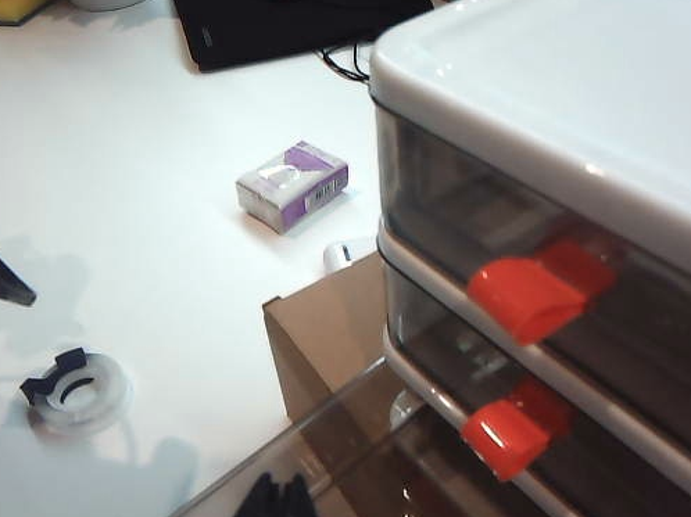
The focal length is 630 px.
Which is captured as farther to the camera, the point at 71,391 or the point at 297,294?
the point at 71,391

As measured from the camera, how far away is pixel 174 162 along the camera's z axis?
0.56 meters

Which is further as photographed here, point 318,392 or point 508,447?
point 318,392

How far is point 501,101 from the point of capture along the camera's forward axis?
0.410ft

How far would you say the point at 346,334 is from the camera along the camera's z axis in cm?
28.6

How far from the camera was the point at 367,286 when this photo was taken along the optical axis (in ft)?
1.01

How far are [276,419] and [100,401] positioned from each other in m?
0.11

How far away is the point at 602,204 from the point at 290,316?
0.20 meters

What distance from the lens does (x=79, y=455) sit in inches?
13.94

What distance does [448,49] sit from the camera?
0.14 m

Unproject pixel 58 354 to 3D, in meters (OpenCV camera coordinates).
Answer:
(-0.185, 0.062, 0.408)

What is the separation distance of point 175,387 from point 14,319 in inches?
5.46

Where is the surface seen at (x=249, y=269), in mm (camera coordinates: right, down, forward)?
(-70, 8, 455)

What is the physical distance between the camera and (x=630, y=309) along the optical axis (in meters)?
0.12

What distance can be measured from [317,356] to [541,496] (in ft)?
0.42

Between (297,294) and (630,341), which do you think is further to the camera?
(297,294)

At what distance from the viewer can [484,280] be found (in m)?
0.13

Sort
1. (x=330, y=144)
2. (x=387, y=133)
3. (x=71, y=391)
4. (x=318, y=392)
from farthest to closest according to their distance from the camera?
(x=330, y=144)
(x=71, y=391)
(x=318, y=392)
(x=387, y=133)

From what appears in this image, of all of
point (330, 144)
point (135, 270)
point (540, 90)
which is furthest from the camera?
point (330, 144)

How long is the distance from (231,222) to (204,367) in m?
0.14

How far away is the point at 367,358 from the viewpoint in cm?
27.6

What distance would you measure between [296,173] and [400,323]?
0.30 meters

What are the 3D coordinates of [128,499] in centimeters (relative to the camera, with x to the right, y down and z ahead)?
(-11.4, 12.7, 33.3)
